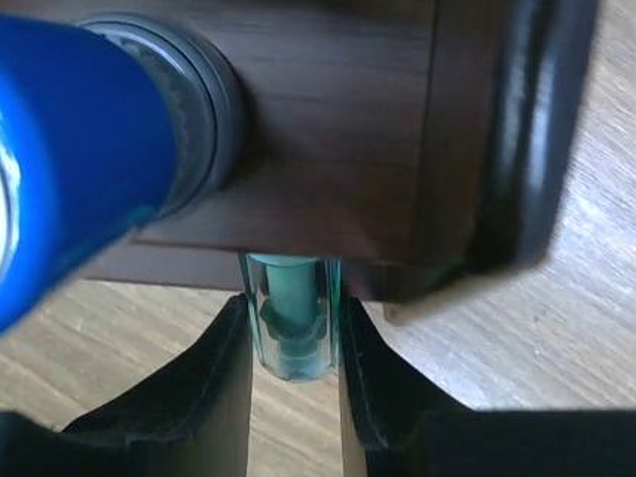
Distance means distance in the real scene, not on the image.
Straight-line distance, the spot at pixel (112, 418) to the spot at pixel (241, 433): 46 millimetres.
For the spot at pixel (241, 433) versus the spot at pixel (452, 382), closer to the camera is the spot at pixel (241, 433).
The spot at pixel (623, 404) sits 205 millimetres from the camera.
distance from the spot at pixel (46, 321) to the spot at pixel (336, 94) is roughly 160 millimetres
